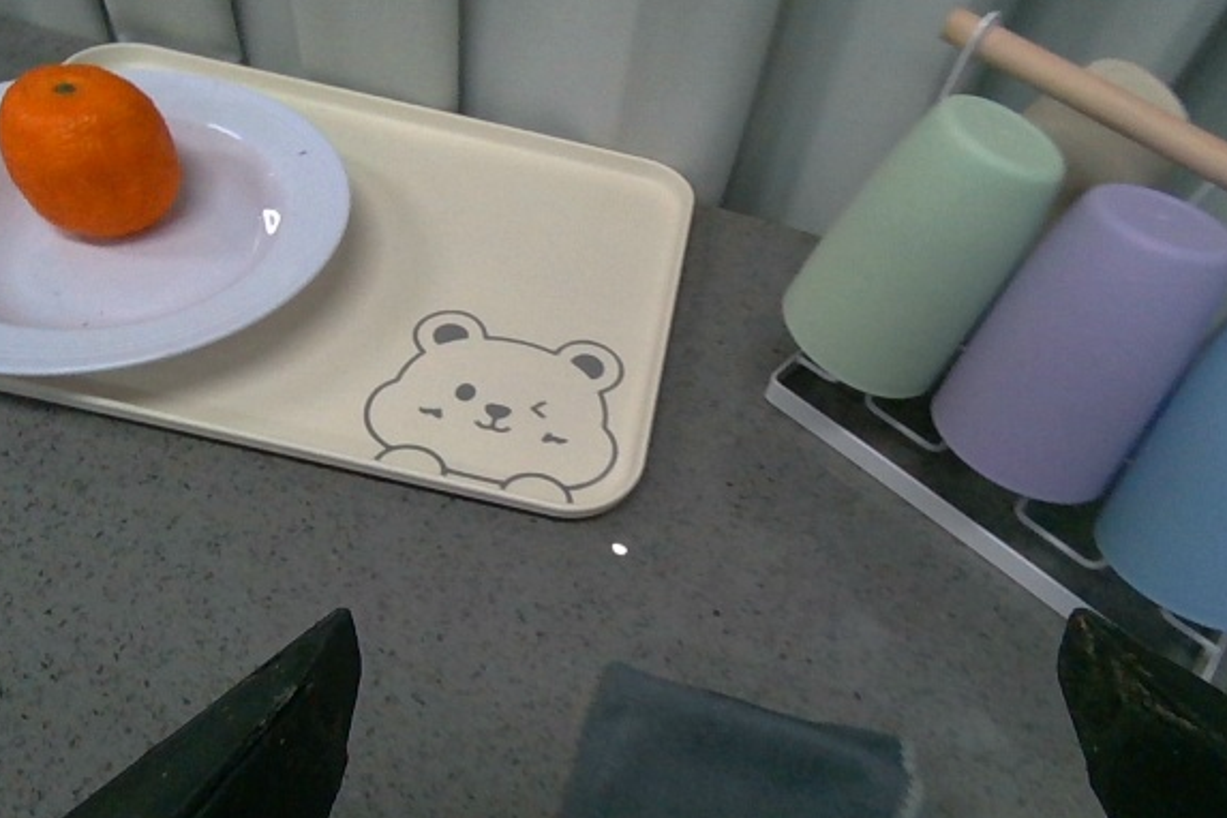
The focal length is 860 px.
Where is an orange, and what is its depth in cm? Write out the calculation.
Pixel: (88, 150)
Opposite edges: (13, 179), (164, 118)
Apparent size = √((164 - 13)² + (179 - 118)²) = 163 px
Real size ≈ 7.1 cm
Distance from the camera = focal length · real size / apparent size = 860 · 7.1 / 163 = 37.5 cm
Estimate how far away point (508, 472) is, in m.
0.37
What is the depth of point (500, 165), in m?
0.51
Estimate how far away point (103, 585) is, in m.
0.31
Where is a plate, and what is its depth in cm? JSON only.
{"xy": [35, 300], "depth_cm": 39.4}
